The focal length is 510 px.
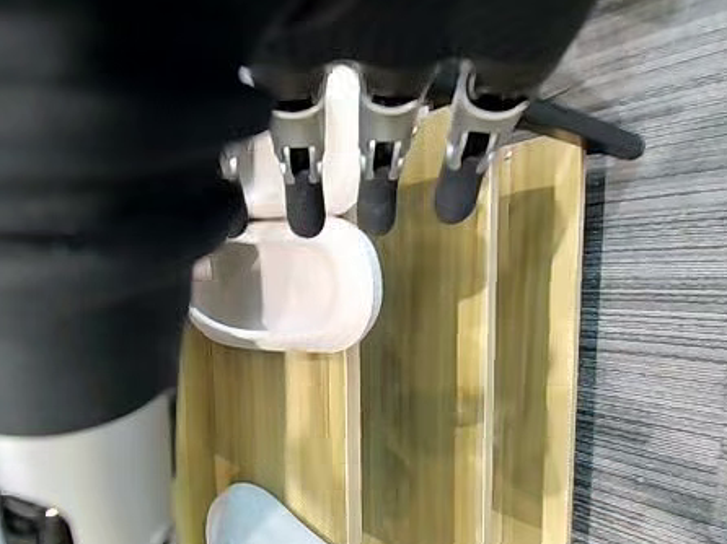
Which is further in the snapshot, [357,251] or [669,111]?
[669,111]

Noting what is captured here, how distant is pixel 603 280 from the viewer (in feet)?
2.289

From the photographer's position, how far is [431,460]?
51.8cm

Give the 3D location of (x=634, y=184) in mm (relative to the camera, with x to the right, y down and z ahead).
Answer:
(315, -98, 677)

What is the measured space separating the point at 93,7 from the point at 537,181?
0.649m

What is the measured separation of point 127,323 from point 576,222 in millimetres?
632

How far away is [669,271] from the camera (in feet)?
2.128

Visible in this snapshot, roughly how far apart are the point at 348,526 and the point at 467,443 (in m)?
0.172

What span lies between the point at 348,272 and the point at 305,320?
6.0 centimetres

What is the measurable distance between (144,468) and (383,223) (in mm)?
141

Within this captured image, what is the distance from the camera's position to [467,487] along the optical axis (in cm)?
50.3

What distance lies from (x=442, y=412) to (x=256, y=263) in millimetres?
248

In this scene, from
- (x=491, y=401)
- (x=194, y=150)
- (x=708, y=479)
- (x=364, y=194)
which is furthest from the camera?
(x=708, y=479)

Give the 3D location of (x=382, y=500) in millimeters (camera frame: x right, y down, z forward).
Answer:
(22, 251, 544)

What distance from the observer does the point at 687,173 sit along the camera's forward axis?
0.640 m

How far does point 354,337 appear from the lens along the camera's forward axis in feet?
1.089

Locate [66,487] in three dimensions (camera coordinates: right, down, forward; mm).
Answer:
(-35, 26, 54)

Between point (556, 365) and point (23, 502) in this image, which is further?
point (556, 365)

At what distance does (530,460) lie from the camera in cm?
64.6

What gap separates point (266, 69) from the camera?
3.17 inches

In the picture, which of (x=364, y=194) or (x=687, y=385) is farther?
(x=687, y=385)

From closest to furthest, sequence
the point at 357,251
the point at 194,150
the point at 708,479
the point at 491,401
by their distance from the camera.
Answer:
the point at 194,150
the point at 357,251
the point at 491,401
the point at 708,479

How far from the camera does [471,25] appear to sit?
0.072 m
